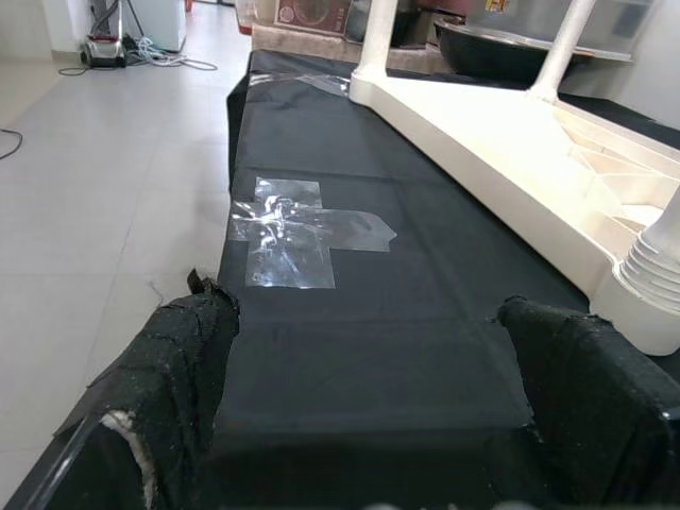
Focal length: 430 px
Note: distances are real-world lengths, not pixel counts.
[request] Judging from the image, how far is the spot at pixel 543,219 from the spot at pixel 374,129?
[reply] 271 millimetres
[request] By how much does the camera's distance to the spot at pixel 374,129 exceed its distance to the spot at pixel 357,339?
[reply] 314 millimetres
[request] Estimate the distance between the camera and the spot at pixel 279,49.
[reply] 1116 millimetres
